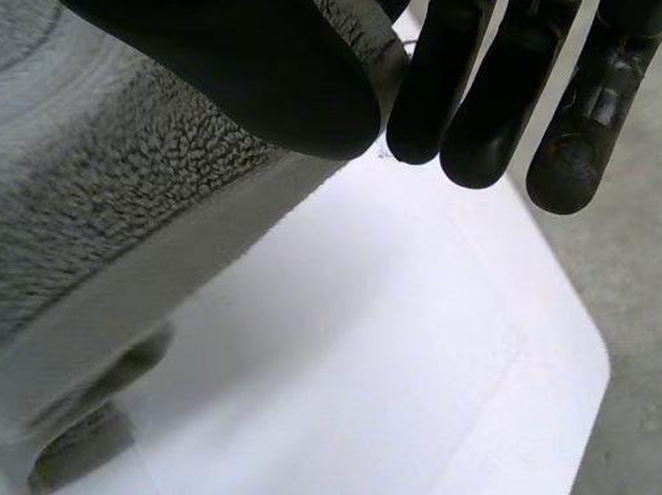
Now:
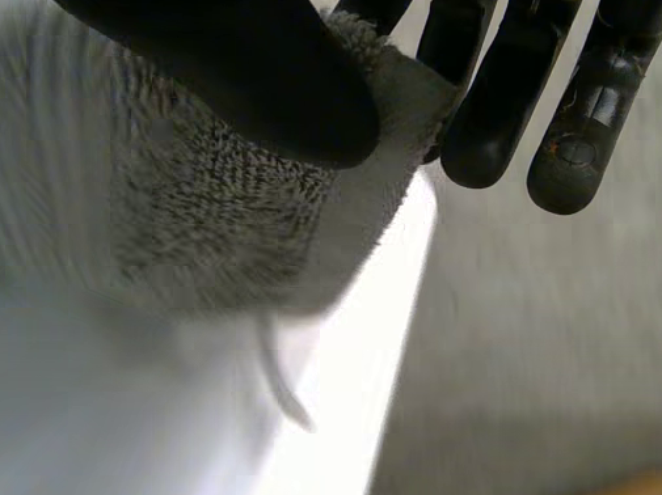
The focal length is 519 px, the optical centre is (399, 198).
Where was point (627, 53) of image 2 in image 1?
on the gripper
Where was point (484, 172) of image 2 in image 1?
on the gripper
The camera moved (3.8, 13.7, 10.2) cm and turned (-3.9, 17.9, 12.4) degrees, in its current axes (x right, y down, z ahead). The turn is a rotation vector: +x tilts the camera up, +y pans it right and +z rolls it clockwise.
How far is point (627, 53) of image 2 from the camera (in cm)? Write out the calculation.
Same point in image 1: it moves with the camera, so can't triangulate
Estimated depth ≈ 11.5 cm
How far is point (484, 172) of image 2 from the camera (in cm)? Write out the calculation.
Same point in image 1: it moves with the camera, so can't triangulate
Estimated depth ≈ 12.6 cm
